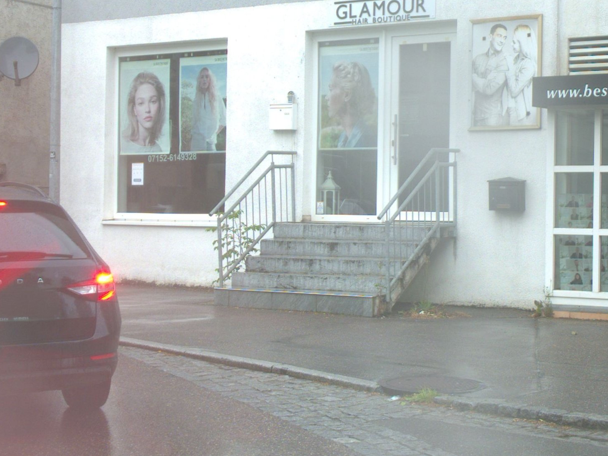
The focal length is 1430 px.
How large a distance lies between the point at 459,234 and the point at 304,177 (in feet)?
7.70

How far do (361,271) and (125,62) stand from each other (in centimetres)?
561

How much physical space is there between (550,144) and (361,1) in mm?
3081

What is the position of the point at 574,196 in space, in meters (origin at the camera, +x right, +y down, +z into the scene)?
(2.93, -0.34, 15.51)

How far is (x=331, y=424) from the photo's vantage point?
913 cm

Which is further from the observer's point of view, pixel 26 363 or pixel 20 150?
pixel 20 150

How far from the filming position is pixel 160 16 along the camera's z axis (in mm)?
19053

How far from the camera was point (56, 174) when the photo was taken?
23697mm

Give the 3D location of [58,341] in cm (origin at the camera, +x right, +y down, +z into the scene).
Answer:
(-141, 65, 820)

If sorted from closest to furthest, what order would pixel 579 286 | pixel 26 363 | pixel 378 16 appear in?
pixel 26 363 → pixel 579 286 → pixel 378 16

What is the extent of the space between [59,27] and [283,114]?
723 centimetres

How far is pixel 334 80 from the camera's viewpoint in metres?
17.8

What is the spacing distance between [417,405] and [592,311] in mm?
5743

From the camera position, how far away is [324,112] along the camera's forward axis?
699 inches

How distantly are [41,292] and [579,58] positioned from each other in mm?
8993

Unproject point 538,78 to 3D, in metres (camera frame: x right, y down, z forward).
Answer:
(2.61, -1.66, 15.87)

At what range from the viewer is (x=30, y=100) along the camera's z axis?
2308 cm

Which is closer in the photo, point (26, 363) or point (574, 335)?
point (26, 363)

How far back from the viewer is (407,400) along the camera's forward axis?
32.9ft

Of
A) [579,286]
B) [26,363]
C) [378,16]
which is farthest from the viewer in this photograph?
[378,16]

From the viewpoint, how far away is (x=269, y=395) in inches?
402

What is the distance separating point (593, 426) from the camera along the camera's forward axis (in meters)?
8.99

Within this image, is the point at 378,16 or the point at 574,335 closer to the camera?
the point at 574,335
